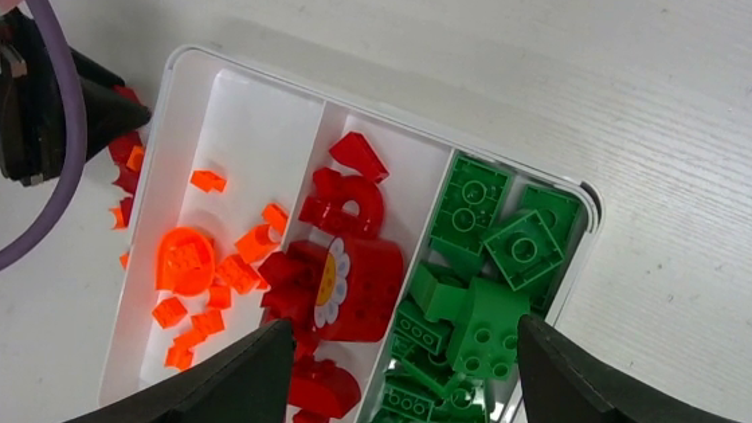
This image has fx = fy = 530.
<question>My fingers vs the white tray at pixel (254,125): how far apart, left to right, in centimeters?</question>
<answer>Left 10 cm</answer>
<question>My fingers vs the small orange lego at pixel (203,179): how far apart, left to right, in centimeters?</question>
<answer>Left 14 cm</answer>
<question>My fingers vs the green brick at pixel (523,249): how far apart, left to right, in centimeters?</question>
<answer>Right 6 cm</answer>
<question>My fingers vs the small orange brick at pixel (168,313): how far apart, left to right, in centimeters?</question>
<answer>Left 17 cm</answer>
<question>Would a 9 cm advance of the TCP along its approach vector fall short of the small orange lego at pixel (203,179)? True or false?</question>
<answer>True</answer>
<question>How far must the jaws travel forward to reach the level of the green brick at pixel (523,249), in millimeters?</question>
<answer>103 mm</answer>
